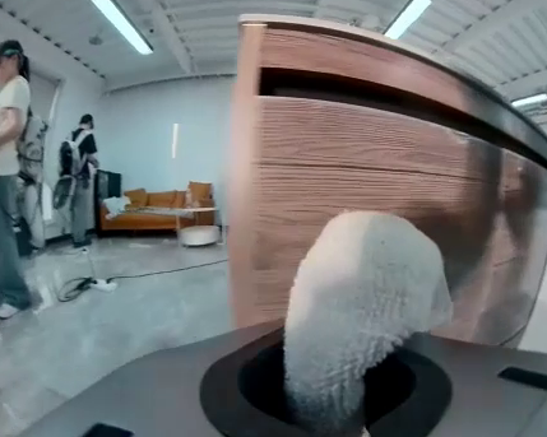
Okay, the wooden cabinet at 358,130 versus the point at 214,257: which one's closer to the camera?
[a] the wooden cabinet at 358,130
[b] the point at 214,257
a
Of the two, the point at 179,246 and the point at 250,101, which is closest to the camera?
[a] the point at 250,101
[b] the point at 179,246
a
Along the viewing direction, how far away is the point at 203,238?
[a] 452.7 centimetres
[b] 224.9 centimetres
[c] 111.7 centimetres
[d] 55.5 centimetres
b
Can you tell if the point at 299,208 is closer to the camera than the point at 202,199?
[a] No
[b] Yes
b
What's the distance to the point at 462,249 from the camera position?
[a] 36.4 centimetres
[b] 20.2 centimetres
b
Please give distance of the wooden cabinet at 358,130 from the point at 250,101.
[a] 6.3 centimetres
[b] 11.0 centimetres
b
